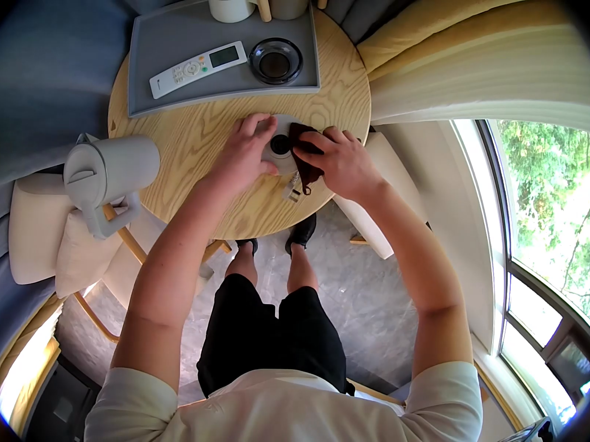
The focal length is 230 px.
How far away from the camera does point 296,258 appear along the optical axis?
1097mm

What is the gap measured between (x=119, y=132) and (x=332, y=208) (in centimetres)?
107.9

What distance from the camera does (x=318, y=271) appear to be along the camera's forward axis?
137.1 cm

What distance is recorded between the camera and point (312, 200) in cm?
47.8

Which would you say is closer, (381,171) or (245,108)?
(245,108)

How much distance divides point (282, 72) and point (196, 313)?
156.8 centimetres

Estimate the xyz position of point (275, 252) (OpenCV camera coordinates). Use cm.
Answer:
(-11.3, 18.5, 130.7)

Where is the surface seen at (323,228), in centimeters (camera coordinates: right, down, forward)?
(16.4, 4.2, 128.2)

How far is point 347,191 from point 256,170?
5.95 inches

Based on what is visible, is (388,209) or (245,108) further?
(245,108)

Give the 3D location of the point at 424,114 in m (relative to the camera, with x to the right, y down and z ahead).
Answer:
(0.331, -0.268, 0.461)

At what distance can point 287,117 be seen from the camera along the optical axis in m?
0.390

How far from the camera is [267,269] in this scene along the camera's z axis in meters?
1.345

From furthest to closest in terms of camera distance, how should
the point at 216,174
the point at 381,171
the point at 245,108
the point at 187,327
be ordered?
the point at 187,327
the point at 381,171
the point at 245,108
the point at 216,174

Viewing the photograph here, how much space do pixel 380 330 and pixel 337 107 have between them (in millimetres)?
1836

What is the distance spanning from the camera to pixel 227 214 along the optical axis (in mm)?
461

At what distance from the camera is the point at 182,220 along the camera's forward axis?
292 millimetres

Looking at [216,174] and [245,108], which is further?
[245,108]

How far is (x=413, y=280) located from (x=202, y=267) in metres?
0.777

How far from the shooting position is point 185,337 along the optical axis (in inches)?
61.01

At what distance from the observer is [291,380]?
1.105 feet

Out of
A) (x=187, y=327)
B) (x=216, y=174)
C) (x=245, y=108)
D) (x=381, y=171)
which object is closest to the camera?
(x=216, y=174)

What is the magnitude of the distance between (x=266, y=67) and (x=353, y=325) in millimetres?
1742
